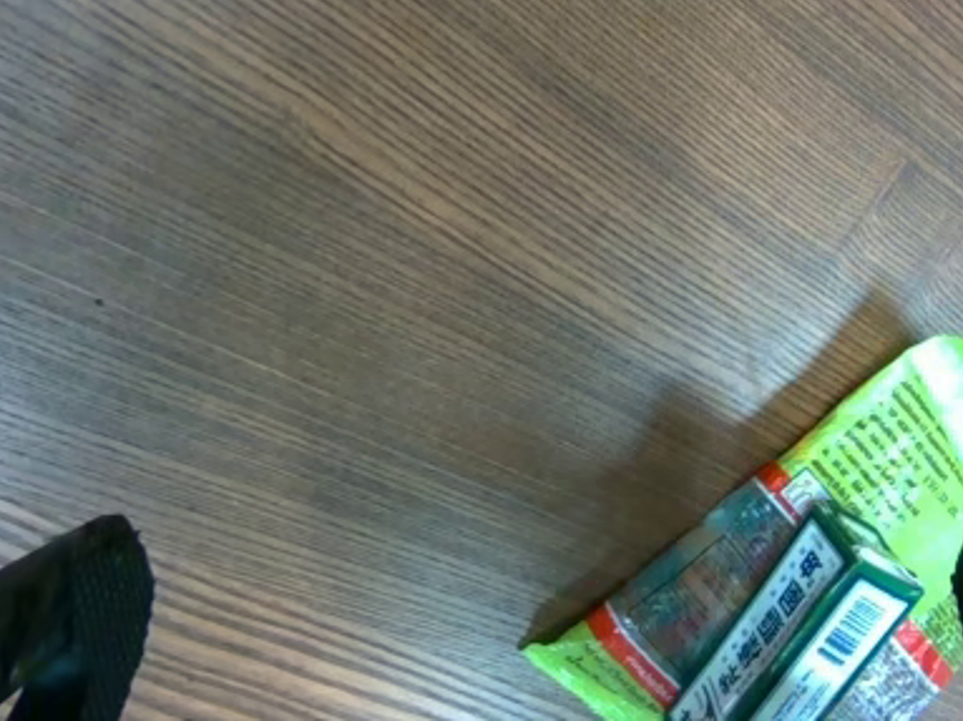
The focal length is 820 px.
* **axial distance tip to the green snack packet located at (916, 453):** 152 mm
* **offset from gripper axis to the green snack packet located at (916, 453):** right: 122 mm / down: 106 mm
